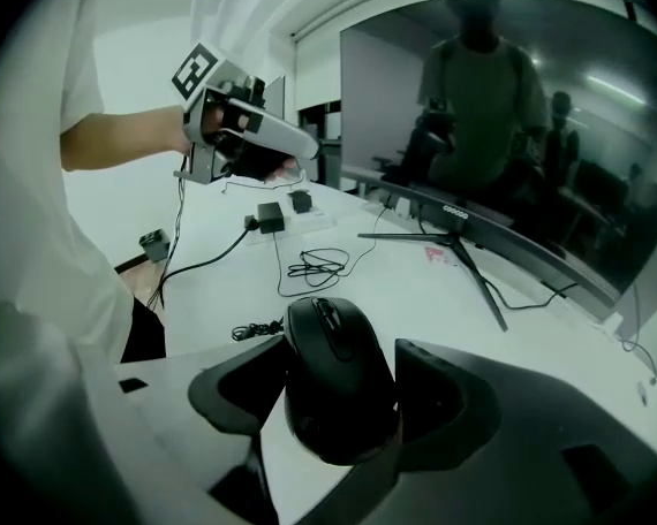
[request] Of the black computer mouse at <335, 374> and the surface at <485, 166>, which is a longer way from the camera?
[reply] The surface at <485, 166>
